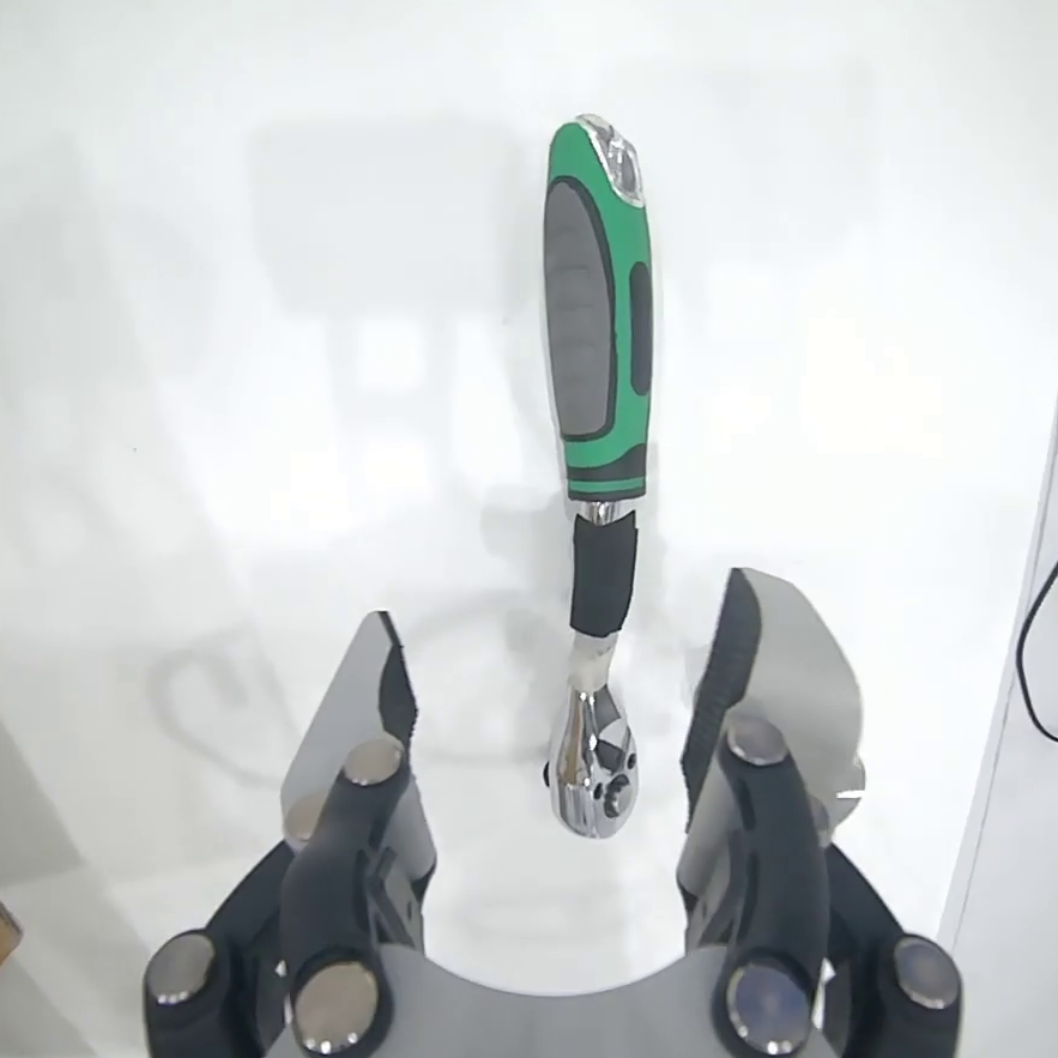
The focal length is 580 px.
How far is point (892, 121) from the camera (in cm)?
14.2
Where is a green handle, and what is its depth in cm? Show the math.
Pixel: (599, 303)
Edge pixels: (591, 116), (607, 500)
Span in the image = sqrt((607 - 591)^2 + (500 - 116)^2) = 384 px
Actual span ≈ 8.9 cm
Depth = focal length * actual span / span in the image = 580 * 8.9 / 384 = 13.4 cm
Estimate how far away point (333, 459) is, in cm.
17.4
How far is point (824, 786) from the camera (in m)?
0.08
